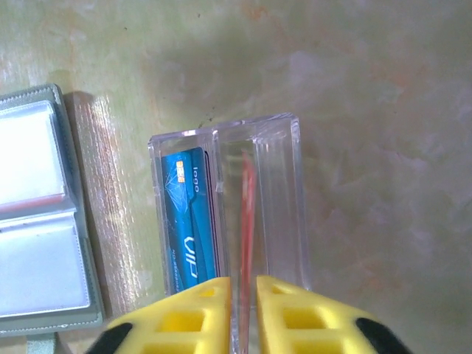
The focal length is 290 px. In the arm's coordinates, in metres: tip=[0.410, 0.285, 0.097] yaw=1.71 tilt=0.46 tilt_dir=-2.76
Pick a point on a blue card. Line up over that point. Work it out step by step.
Blue card: at (188, 222)
Where the gripper would land: (258, 241)
Offset right in the picture ≈ -0.032 m
Offset up in the picture ≈ 0.015 m
Picture right, in the arm's axes = (cos(yaw), sin(yaw)) = (cos(1.71), sin(1.71)) = (-0.139, 0.990)
Picture up, in the arm's axes = (-sin(yaw), cos(yaw)) = (-0.990, -0.139)
Move = offset right × picture right + offset up × picture up = -0.032 × (-0.139, 0.990) + 0.015 × (-0.990, -0.139) = (-0.010, -0.034) m
Goal = tip + move = (0.410, 0.285) + (-0.010, -0.034) = (0.400, 0.251) m
Distance to move = √((-0.010)² + (-0.034)²) = 0.035 m
Lined up before moving (within 0.02 m)? 0.035 ≥ 0.02, so no
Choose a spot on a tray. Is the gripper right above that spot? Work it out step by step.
Tray: at (296, 207)
Where the gripper would land: (258, 241)
Offset right in the picture ≈ 0.023 m
Offset up in the picture ≈ 0.019 m
Picture right, in the arm's axes = (cos(yaw), sin(yaw)) = (cos(1.71), sin(1.71)) = (-0.139, 0.990)
Picture up, in the arm's axes = (-sin(yaw), cos(yaw)) = (-0.990, -0.139)
Move = offset right × picture right + offset up × picture up = 0.023 × (-0.139, 0.990) + 0.019 × (-0.990, -0.139) = (-0.022, 0.020) m
Goal = tip + move = (0.410, 0.285) + (-0.022, 0.020) = (0.388, 0.305) m
Distance to move = √((-0.022)² + 0.020²) = 0.030 m
Lined up (within 0.02 m)? 0.030 ≥ 0.02, so no
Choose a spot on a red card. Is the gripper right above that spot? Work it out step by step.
Red card: at (247, 214)
Where the gripper would land: (258, 241)
Offset right in the picture ≈ -0.006 m
Offset up in the picture ≈ 0.016 m
Picture right, in the arm's axes = (cos(yaw), sin(yaw)) = (cos(1.71), sin(1.71)) = (-0.139, 0.990)
Picture up, in the arm's axes = (-sin(yaw), cos(yaw)) = (-0.990, -0.139)
Move = offset right × picture right + offset up × picture up = -0.006 × (-0.139, 0.990) + 0.016 × (-0.990, -0.139) = (-0.015, -0.008) m
Goal = tip + move = (0.410, 0.285) + (-0.015, -0.008) = (0.395, 0.277) m
Distance to move = √((-0.015)² + (-0.008)²) = 0.017 m
Lined up (within 0.02 m)? 0.017 < 0.02, so yes
